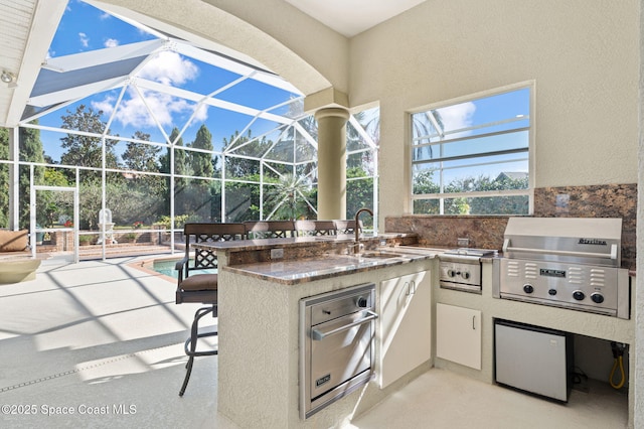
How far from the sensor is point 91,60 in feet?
17.8

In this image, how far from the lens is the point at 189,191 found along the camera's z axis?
945 centimetres

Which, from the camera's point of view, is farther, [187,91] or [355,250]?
[187,91]

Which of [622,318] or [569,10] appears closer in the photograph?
[622,318]

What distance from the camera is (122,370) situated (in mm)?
2551

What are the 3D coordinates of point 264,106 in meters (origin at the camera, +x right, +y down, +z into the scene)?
(-1.59, -2.97, 8.90)

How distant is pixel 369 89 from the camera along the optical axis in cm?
408

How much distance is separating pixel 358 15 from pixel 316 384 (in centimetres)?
388

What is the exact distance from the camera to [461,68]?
3256mm

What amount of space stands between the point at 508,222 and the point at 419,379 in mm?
1505

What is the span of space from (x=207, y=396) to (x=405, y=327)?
1428 mm

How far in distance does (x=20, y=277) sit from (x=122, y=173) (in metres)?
3.54

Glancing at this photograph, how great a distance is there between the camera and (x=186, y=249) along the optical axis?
263 cm

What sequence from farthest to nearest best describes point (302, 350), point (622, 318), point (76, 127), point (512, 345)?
point (76, 127) → point (512, 345) → point (622, 318) → point (302, 350)

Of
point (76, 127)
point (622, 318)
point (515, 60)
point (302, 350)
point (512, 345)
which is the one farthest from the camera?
point (76, 127)

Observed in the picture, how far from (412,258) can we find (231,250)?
127 cm

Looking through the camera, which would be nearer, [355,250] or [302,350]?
[302,350]

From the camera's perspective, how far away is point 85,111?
25.6 feet

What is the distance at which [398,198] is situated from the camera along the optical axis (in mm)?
3768

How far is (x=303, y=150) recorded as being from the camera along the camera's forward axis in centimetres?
1089

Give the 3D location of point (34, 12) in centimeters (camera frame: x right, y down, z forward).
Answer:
(-252, -177, 284)

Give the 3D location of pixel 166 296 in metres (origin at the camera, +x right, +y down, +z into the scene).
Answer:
(-2.27, 1.20, 4.73)

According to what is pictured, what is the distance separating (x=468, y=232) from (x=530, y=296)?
1011mm
